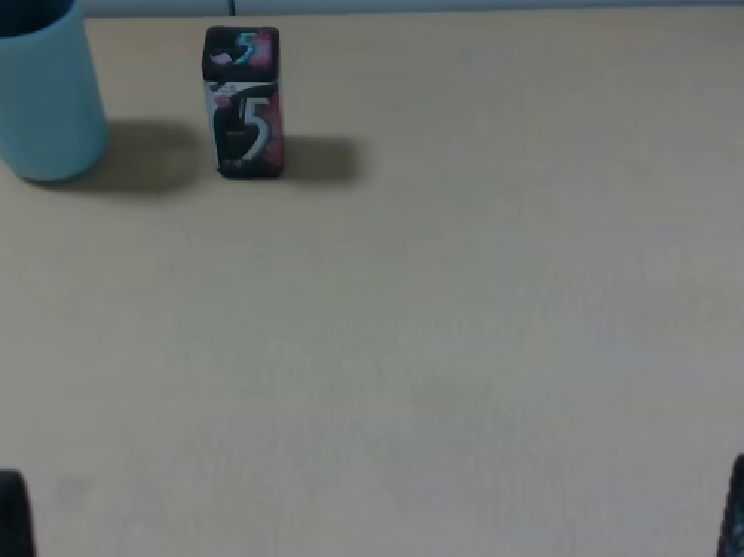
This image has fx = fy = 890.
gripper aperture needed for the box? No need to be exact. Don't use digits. Four centimetres
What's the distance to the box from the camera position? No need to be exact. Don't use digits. Fifty-one centimetres
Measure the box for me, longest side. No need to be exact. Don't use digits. Nine centimetres
